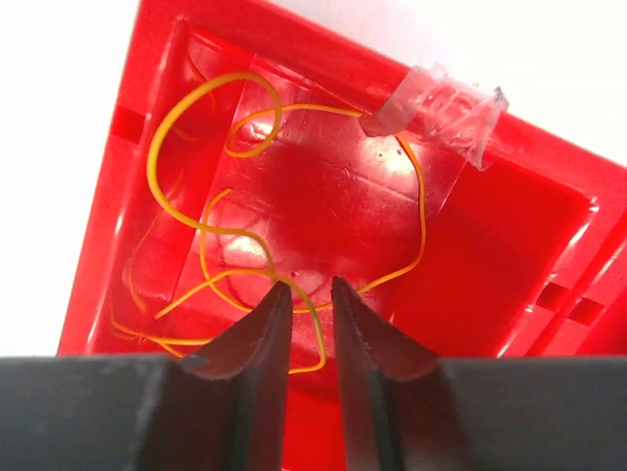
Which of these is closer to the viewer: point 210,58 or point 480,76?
point 210,58
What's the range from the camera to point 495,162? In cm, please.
9.1
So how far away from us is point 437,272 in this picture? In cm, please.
15.6
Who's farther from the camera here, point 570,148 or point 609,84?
point 609,84
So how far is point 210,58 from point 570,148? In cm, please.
8.9
